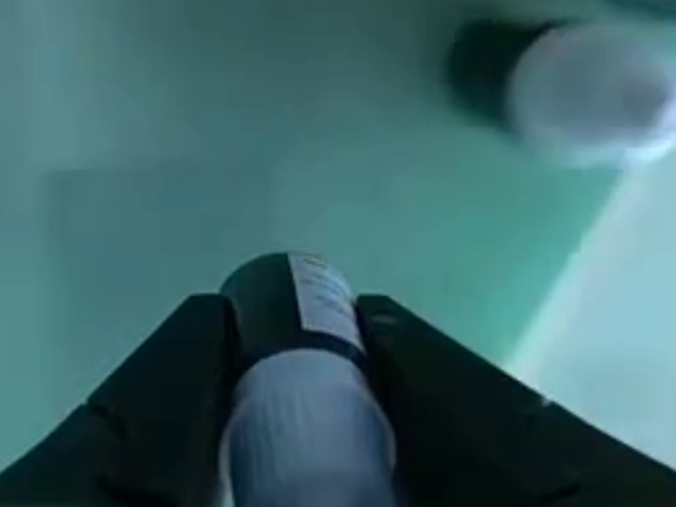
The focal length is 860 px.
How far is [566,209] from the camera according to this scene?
16.3 cm

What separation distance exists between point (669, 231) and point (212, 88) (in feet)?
0.296

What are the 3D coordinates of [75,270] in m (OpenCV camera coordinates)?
(-0.045, 0.003, 0.142)

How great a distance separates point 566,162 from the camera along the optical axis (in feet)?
0.523

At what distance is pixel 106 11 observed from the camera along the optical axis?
0.130 meters

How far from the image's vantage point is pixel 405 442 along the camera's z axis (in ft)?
0.278

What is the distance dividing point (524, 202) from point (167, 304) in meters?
0.066

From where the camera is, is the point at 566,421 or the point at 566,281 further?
the point at 566,281

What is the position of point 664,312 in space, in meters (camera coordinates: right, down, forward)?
(0.061, 0.011, 0.176)

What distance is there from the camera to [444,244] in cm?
15.9

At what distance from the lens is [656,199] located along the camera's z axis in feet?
0.549

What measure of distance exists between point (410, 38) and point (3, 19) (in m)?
0.067

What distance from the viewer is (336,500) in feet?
0.247

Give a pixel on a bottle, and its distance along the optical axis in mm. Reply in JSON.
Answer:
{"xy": [299, 418], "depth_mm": 80}

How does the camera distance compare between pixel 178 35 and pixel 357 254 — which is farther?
pixel 357 254

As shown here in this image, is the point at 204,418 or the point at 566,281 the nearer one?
the point at 204,418

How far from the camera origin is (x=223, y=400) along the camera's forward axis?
90mm

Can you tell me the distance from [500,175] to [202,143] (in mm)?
54
